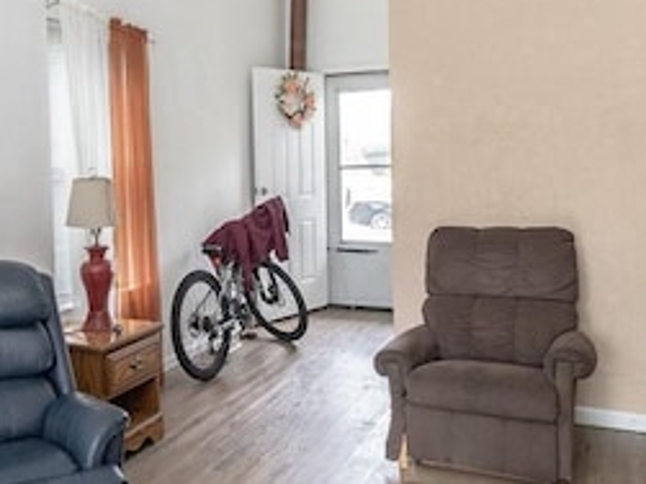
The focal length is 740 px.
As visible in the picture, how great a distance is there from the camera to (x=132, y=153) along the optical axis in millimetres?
4247

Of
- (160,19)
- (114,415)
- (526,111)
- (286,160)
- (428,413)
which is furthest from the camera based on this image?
(286,160)

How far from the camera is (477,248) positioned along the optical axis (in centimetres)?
374

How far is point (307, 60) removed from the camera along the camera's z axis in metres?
6.55

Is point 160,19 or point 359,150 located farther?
point 359,150

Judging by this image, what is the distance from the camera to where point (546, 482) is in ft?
10.6

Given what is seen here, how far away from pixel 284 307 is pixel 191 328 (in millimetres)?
1066

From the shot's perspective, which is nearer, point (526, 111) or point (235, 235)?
point (526, 111)

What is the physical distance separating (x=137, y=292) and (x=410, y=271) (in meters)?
1.58

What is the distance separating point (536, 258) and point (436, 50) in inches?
46.9

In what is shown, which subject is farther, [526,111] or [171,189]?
[171,189]

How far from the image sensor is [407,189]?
13.3 feet

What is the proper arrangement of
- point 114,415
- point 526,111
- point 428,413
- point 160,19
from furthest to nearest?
point 160,19, point 526,111, point 428,413, point 114,415

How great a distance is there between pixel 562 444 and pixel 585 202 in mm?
1262

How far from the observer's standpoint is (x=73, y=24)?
370 cm

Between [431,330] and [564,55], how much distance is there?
1.51 m

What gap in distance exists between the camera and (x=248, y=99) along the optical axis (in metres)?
5.91

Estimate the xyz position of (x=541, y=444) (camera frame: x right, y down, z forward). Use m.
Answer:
(0.84, 0.79, 3.15)

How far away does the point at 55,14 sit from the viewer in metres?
3.62

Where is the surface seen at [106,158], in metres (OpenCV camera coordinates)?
(-1.23, -0.48, 4.01)

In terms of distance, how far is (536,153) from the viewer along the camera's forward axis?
3.87 metres

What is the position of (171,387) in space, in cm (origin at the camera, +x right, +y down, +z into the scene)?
(-95, 88, 454)

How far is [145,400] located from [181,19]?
2637 mm
